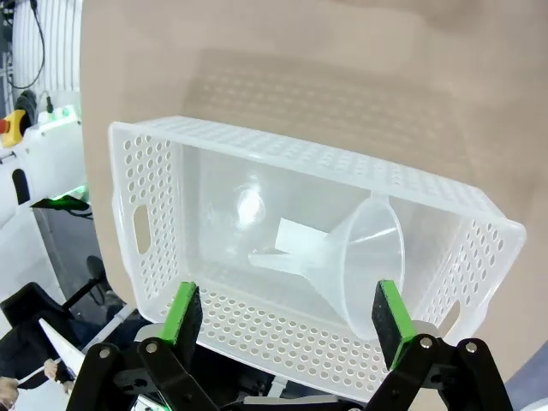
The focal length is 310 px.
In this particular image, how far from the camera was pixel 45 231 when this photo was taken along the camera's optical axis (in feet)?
7.048

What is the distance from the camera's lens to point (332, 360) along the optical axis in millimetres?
276

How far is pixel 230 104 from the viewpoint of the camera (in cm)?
24.3

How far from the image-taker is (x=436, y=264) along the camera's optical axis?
241mm

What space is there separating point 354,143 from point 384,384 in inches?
7.17

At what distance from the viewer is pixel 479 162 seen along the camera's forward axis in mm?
194

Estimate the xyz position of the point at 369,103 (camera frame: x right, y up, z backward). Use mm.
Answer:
(67, 77, -206)

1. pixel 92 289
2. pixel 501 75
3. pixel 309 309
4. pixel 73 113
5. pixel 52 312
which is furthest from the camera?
pixel 92 289

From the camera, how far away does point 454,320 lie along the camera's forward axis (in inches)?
10.12

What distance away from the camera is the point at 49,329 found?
46.22 inches

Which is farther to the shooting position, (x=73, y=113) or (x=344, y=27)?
(x=73, y=113)

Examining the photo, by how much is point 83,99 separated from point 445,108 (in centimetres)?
36.7

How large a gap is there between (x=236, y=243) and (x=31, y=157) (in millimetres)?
388

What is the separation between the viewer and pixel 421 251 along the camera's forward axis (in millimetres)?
242

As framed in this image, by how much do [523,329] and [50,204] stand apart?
761mm

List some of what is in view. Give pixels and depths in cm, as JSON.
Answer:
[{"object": "funnel", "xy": [360, 261], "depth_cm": 26.4}]

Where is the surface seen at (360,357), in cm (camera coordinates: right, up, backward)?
(8.6, -14.9, -28.1)

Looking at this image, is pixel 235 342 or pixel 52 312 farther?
pixel 52 312
